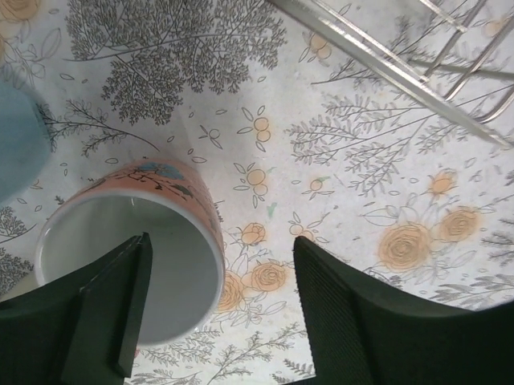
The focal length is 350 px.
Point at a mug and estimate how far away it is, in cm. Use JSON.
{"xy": [170, 188], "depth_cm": 14.6}
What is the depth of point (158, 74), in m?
0.217
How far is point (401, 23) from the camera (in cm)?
20.8
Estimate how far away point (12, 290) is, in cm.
27.4
